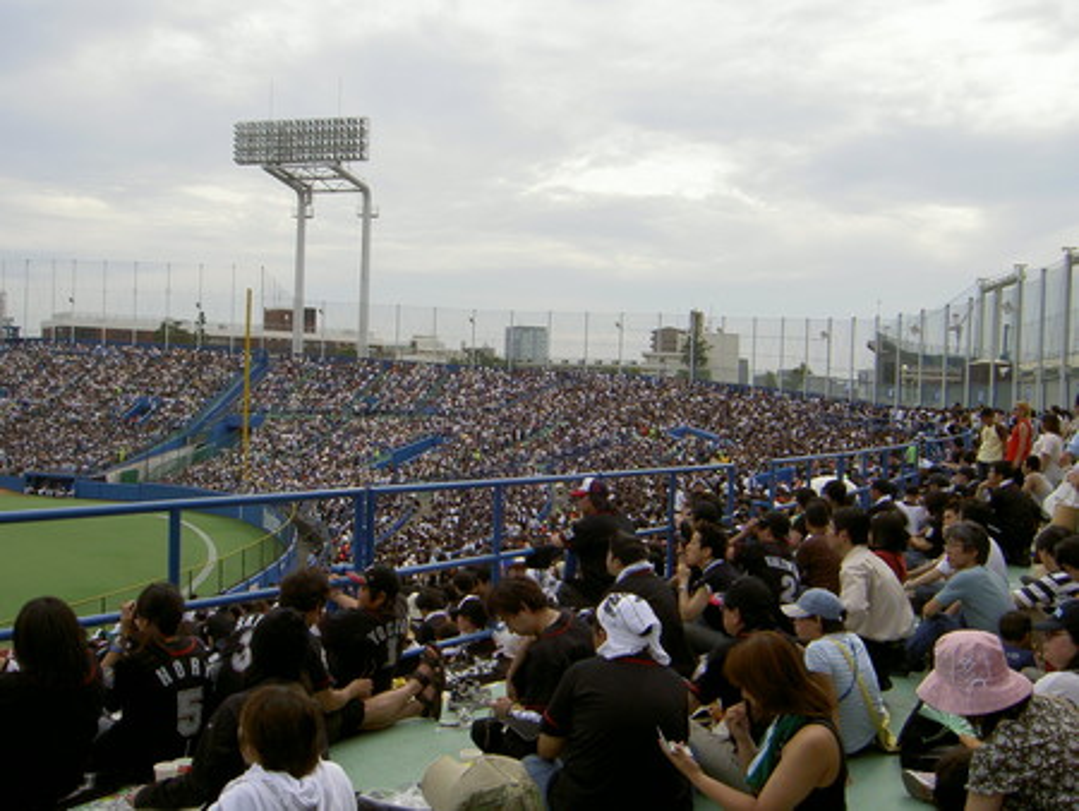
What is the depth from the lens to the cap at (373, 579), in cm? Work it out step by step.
Opposite edges: (347, 571), (400, 584)
True size across the view: about 26.9 cm
Size in pixels = sqrt((400 - 347)^2 + (584 - 571)^2) = 55 px
Focal length: about 1060 px
Depth = focal length * true size / size in pixels = 1060 * 26.9 / 55 = 518.4 cm
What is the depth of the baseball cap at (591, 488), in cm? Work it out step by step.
Opposite edges: (572, 492), (607, 489)
True size across the view: about 23.5 cm
Size in pixels = sqrt((607 - 572)^2 + (492 - 489)^2) = 35 px
Depth = focal length * true size / size in pixels = 1060 * 23.5 / 35 = 711.7 cm
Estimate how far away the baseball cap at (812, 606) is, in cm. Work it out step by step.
Opposite edges: (781, 607), (844, 609)
True size across the view: about 27.6 cm
Size in pixels = sqrt((844 - 781)^2 + (609 - 607)^2) = 63 px
Depth = focal length * true size / size in pixels = 1060 * 27.6 / 63 = 464.4 cm
